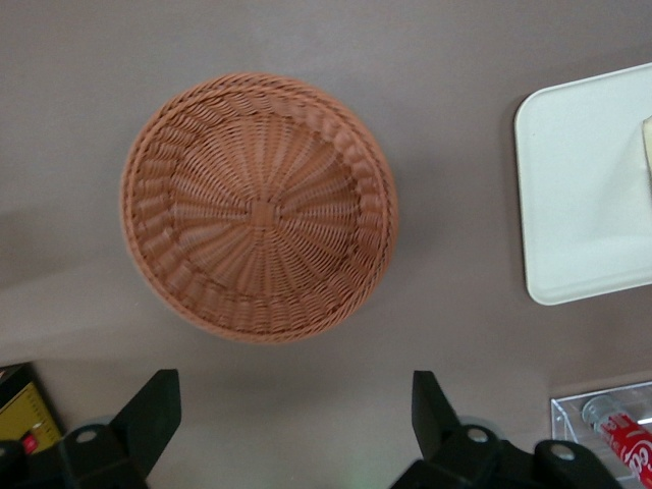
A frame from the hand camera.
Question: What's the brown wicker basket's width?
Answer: Roughly 286mm.

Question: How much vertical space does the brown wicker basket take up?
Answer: I'd say 60mm.

